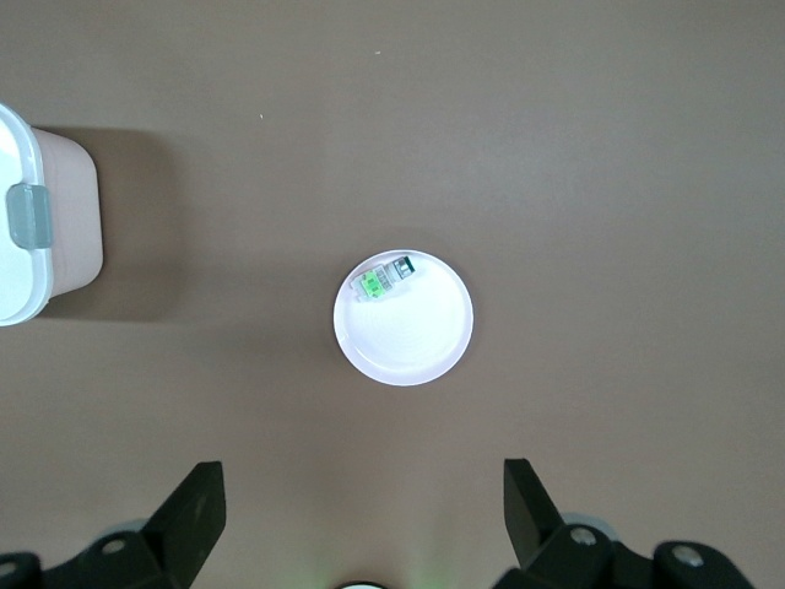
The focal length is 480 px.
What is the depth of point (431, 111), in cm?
59.7
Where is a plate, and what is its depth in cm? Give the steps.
Position in the image: (405, 338)
Edge pixels: (334, 317), (472, 317)
Apparent size = 472 - 334 = 138 px
Actual size ≈ 18.4 cm
Distance from the camera = focal length * actual size / apparent size = 480 * 18.4 / 138 = 64.0 cm
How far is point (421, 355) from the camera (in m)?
0.653
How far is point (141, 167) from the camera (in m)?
0.626
